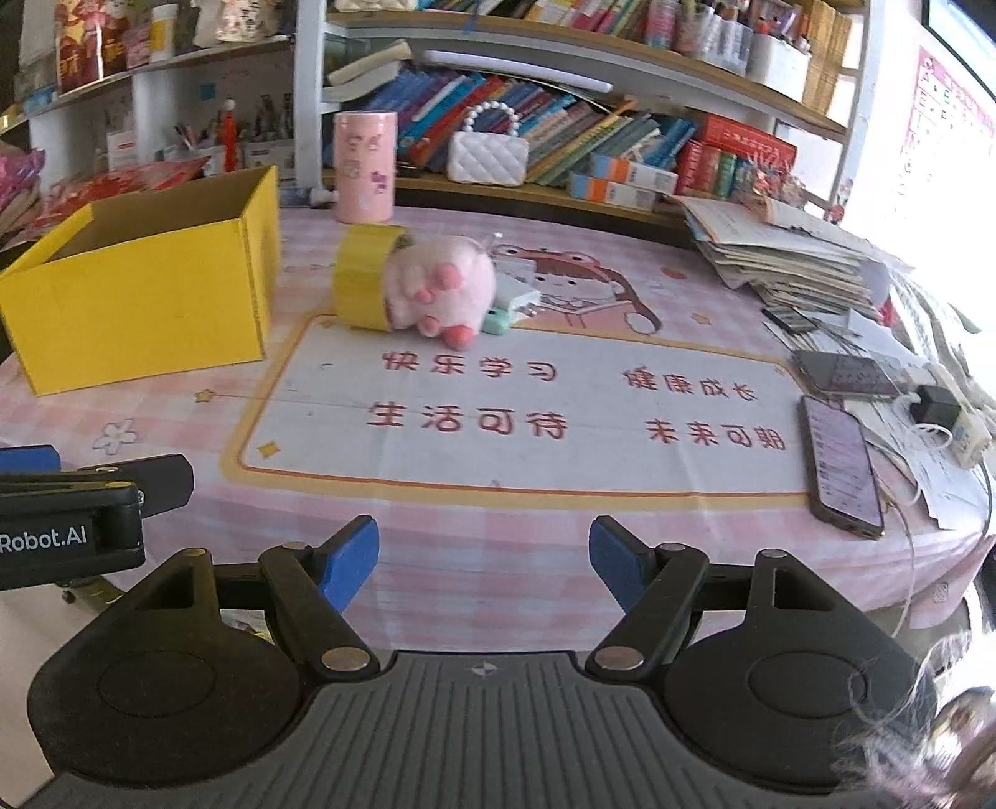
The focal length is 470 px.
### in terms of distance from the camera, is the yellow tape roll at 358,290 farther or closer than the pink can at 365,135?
closer

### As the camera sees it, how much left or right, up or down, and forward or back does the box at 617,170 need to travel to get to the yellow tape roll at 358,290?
left: 323 millimetres, then down: 313 millimetres, then back: 334 millimetres

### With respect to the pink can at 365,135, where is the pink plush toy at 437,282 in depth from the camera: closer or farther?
closer

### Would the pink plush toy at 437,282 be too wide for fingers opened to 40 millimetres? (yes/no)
yes

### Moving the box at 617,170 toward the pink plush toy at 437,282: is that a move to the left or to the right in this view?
left

